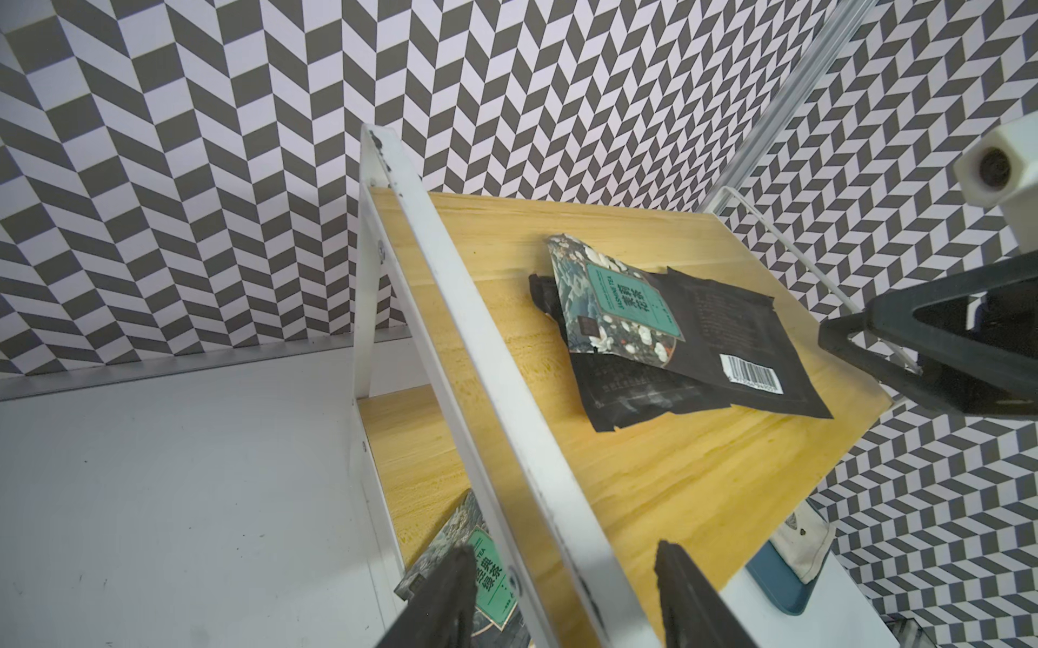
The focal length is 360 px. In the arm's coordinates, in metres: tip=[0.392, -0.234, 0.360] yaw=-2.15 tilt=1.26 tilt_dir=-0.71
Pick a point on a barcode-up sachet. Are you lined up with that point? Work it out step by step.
Barcode-up sachet: pixel (758, 376)
Spot straight below the gripper: (532, 547)
Gap right in the picture ≈ 0.128 m
Gap up in the picture ≈ 0.092 m
Picture right, in the arm's axes = (cos(yaw), sin(yaw)) = (cos(-2.15), sin(-2.15)) = (-0.547, -0.837)
Picture up, in the arm's axes = (-sin(yaw), cos(yaw)) = (0.837, -0.547)
Move = gap right · picture right + gap up · picture up = 0.128 · (-0.547, -0.837) + 0.092 · (0.837, -0.547) = (0.007, -0.157) m
New position = tip + move = (0.392, -0.234) + (0.007, -0.157) = (0.399, -0.391) m
Distance to move = √(0.007² + (-0.157)²) = 0.157 m
Lined up (within 0.02 m)? 0.157 ≥ 0.02, so no
